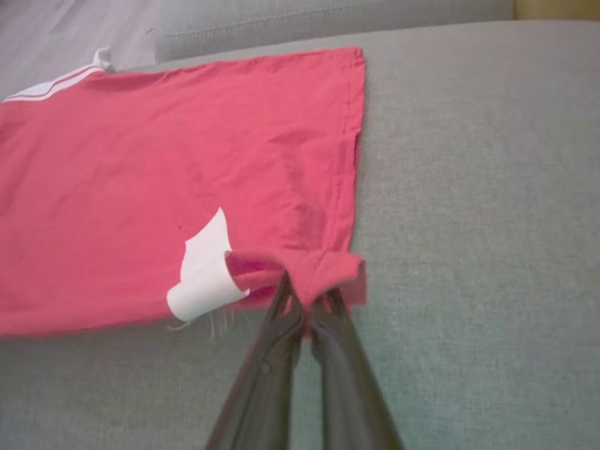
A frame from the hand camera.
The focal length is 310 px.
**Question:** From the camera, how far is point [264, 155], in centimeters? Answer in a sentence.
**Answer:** Relative to the camera, point [264, 155] sits at a depth of 23 centimeters.

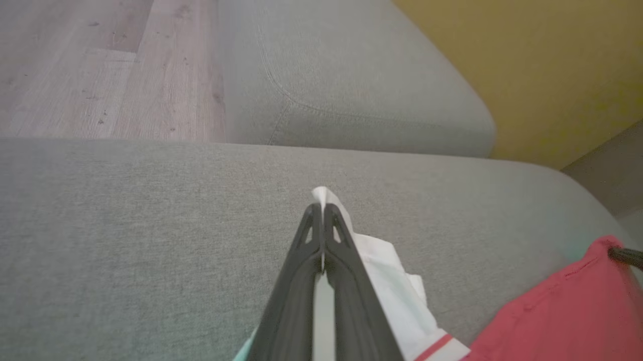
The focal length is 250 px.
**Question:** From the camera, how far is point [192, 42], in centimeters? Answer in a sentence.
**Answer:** Relative to the camera, point [192, 42] sits at a depth of 89 centimeters.

